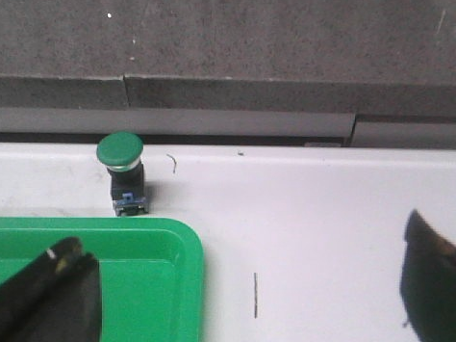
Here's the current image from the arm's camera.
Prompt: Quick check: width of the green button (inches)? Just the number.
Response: 1.4

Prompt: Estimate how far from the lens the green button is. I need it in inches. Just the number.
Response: 15.6

